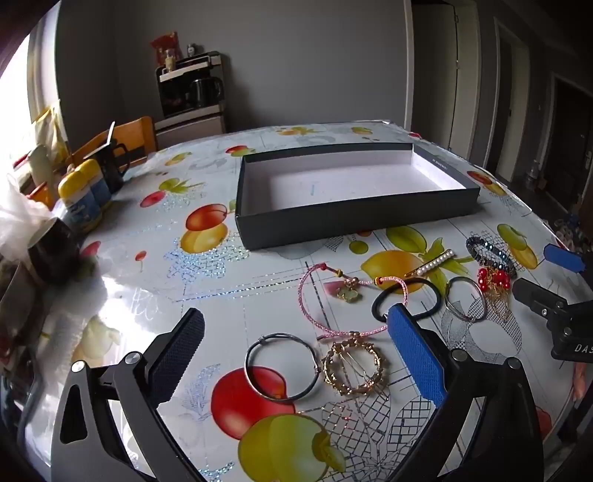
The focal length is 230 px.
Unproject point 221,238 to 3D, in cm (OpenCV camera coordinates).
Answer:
(-8.2, -0.8, 24.0)

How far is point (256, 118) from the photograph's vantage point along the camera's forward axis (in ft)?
4.192

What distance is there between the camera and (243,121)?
50.10 inches

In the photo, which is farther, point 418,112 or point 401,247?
point 418,112

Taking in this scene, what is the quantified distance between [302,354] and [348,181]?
0.247 meters

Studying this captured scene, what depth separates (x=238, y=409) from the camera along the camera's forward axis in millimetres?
112

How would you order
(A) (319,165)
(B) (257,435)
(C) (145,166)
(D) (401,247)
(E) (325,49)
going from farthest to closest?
(E) (325,49)
(C) (145,166)
(A) (319,165)
(D) (401,247)
(B) (257,435)

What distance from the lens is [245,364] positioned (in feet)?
0.443

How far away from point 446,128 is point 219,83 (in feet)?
7.221

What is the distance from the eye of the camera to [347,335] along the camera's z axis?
148 mm

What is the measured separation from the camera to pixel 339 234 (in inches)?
8.97

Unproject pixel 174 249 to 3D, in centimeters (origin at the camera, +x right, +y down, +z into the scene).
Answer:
(-13.9, 0.5, 23.2)

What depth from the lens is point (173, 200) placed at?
32.4 centimetres

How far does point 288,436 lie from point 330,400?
0.034 m

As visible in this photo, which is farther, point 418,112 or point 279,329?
point 418,112

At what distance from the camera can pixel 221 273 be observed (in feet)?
0.663

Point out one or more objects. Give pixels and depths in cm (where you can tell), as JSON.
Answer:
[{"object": "gold round hair clip", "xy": [355, 367], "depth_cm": 13.0}, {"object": "pink cord bracelet", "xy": [326, 296]}, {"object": "box", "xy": [355, 219], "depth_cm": 21.7}]

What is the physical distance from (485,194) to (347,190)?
25.5cm
